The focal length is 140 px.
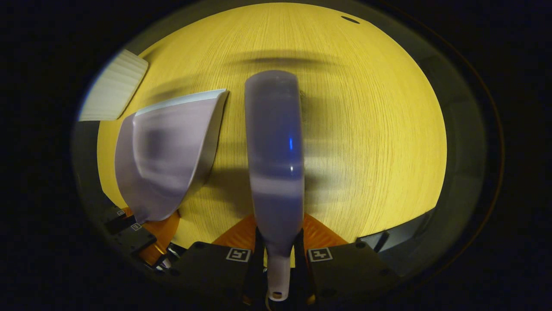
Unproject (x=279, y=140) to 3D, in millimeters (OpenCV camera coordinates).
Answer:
(2, -12, 80)

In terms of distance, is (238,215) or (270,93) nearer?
(270,93)

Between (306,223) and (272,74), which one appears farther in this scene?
(306,223)

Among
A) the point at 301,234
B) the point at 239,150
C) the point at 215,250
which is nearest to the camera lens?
the point at 215,250

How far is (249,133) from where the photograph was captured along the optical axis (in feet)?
0.284

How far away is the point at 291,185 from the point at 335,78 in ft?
0.435

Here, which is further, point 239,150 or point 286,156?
point 239,150

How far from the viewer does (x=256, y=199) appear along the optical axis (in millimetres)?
91

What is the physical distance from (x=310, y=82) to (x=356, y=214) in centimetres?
18.0

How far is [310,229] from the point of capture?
0.313ft

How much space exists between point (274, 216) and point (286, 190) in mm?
23

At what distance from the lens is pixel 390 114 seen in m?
0.117

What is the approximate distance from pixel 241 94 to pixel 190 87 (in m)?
0.073

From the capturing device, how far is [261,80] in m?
0.075

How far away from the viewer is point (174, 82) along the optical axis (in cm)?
12.0

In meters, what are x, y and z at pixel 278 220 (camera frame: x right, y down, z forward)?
(0.001, 0.048, 0.088)

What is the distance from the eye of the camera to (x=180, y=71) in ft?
0.382

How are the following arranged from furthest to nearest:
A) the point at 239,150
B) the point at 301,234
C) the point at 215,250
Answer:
the point at 239,150 → the point at 301,234 → the point at 215,250

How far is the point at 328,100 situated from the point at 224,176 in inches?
5.56

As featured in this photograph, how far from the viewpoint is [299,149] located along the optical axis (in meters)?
0.087

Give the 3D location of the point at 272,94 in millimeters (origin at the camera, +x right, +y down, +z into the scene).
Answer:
(-3, -44, 76)

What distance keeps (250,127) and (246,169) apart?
6.5 centimetres

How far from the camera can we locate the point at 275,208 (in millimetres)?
87
